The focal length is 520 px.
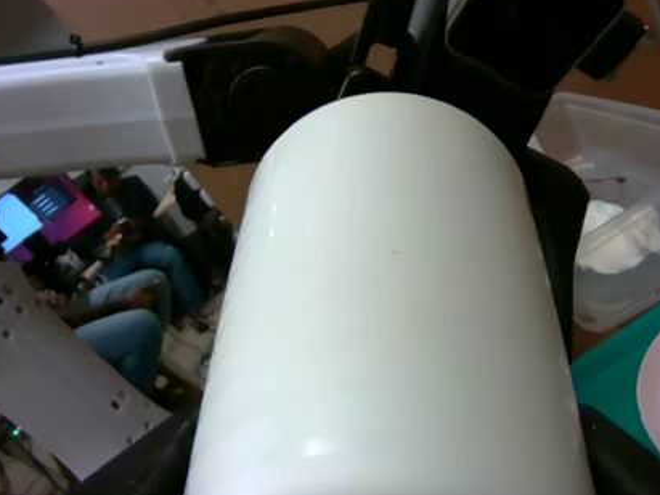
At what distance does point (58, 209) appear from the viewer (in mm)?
3193

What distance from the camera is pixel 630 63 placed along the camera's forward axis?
84.3cm

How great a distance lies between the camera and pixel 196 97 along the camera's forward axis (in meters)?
0.24

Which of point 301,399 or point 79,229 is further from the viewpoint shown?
point 79,229

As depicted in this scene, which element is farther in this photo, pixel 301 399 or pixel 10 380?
pixel 10 380

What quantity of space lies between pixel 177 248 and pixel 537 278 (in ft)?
10.60

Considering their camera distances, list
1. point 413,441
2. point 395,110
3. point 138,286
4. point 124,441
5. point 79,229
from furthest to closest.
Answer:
point 79,229
point 138,286
point 124,441
point 395,110
point 413,441

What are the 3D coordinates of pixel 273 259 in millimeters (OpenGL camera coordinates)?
(-8, -2, -82)

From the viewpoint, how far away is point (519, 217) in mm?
91

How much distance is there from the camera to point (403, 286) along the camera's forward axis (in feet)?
0.23

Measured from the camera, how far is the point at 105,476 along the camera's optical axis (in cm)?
6.9

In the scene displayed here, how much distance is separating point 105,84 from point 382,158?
203 mm

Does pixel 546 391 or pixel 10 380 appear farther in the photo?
pixel 10 380

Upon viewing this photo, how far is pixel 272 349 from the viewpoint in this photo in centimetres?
7.2

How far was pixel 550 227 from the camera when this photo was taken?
0.15 meters

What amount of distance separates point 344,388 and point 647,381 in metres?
0.39

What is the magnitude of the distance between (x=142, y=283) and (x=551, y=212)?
2220 millimetres

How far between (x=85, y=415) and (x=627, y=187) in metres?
0.58

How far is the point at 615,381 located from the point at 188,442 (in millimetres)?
418

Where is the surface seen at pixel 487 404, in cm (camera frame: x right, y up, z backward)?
(2.0, -1.9, -6.3)

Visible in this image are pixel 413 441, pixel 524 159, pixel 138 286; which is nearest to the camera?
pixel 413 441

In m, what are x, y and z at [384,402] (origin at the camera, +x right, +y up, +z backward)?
(0.007, -0.018, -0.062)

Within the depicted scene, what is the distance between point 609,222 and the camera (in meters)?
0.41
